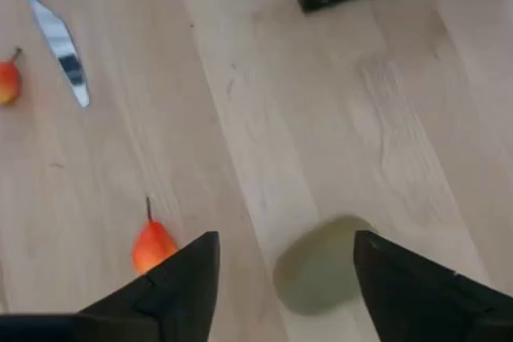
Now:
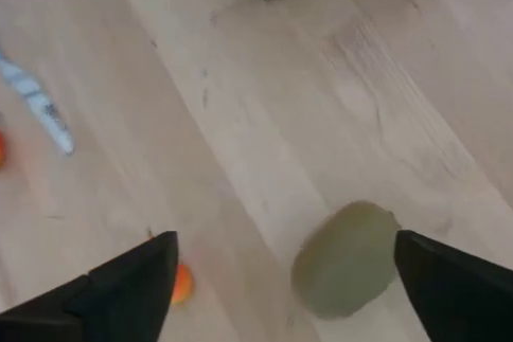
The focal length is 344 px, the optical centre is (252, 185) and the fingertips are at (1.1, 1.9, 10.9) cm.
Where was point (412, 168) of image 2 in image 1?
[403, 199]
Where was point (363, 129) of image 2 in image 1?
[366, 154]
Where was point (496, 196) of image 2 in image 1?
[468, 239]
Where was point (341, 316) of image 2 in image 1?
[311, 314]
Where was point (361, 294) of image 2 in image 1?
[336, 296]
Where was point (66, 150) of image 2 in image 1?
[81, 103]
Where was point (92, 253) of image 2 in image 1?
[88, 212]
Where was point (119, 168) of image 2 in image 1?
[130, 133]
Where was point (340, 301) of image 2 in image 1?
[313, 300]
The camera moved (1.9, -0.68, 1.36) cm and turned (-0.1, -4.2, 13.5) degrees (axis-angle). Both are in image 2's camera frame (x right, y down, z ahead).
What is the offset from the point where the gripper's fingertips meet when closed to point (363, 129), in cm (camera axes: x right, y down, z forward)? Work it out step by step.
Same point in image 1: (366, 154)
Lens distortion: small
Corrected for the turn = (366, 154) rotated by (0.1, 4.2, -13.5) degrees = (384, 123)
Disparity in x = 384 - 363 = 21 px
Pixels from centre = 384 - 252 = 132 px
Depth = (focal length * move right - pixels from centre * move ahead) / disparity = (344 * 1.9 - 132 * 1.36) / 21 = (653.6 - 179.52) / 21 = 474.08 / 21 = 22.6 cm
Right of the camera = (x - centre x) * depth / focal length = (363 - 252) * 22.6 / 344 = 7.3 cm
Down from the camera = (y - centre y) * depth / focal length = (129 - 185) * 22.6 / 344 = -3.7 cm
From the fingertips = (right, down, depth) - fingertips = (7.3, -3.7, 22.6) - (1.1, 1.9, 10.9) = (6.2, -5.6, 11.7) cm
Between the fingers? no
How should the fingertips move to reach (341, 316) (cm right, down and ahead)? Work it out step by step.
Same point in image 1: (311, 314)
Lens distortion: small
Corrected for the turn = (311, 314) rotated by (0.1, 4.2, -13.5) degrees = (366, 295)
Disparity in x = 366 - 341 = 25 px
Pixels from centre = 366 - 252 = 114 px
Depth = (focal length * move right - pixels from centre * move ahead) / disparity = (344 * 1.9 - 114 * 1.36) / 25 = (653.6 - 155.04) / 25 = 498.56 / 25 = 19.9 cm
Right of the camera = (x - centre x) * depth / focal length = (341 - 252) * 19.9 / 344 = 5.1 cm
Down from the camera = (y - centre y) * depth / focal length = (316 - 185) * 19.9 / 344 = 7.6 cm
From the fingertips = (right, down, depth) - fingertips = (5.1, 7.6, 19.9) - (1.1, 1.9, 10.9) = (4.0, 5.7, 9.0) cm
Between the fingers? no
